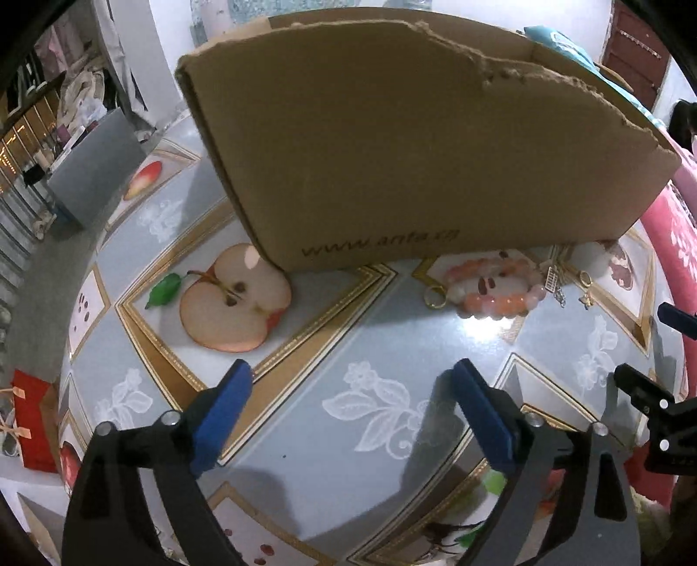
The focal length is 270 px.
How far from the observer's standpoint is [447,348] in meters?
0.12

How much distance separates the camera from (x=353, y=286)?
133 mm

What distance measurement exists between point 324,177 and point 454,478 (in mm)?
131

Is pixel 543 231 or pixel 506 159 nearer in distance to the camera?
pixel 506 159

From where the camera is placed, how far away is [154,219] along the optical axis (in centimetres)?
16.3

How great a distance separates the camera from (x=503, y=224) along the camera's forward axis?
0.375 feet

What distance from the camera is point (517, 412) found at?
0.225 feet

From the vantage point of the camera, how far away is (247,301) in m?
0.13

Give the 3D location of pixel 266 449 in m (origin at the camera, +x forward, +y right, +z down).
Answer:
(0.099, -0.036, 0.069)

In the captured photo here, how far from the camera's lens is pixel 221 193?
0.553 ft

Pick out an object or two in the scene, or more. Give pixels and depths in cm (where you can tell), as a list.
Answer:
- fruit-patterned tablecloth (330, 348): 12.0 cm
- pink bead bracelet (492, 287)
- gold ring (434, 298)
- cardboard box (392, 144): 7.1 cm

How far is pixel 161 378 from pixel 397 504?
0.430 feet

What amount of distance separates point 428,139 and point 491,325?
94 millimetres

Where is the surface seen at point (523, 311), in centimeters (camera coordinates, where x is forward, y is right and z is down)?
(12.4, 9.6, 0.9)

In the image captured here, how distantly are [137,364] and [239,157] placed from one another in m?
0.13

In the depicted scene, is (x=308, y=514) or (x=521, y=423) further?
(x=308, y=514)

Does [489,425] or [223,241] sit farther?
[223,241]

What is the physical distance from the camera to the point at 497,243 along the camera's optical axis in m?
0.13
